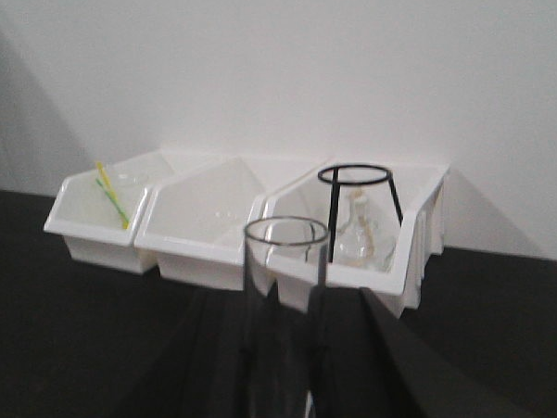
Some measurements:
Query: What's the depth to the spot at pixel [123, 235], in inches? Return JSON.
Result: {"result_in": 22.0}
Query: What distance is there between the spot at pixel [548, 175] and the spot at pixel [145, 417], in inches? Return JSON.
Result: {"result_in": 22.5}
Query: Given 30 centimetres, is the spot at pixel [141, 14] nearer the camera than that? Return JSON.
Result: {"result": false}
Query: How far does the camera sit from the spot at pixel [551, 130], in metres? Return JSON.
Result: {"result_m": 0.515}
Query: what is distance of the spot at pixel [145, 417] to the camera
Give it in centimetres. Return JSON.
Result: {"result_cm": 7.0}
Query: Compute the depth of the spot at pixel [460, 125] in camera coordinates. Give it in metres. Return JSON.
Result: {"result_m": 0.557}
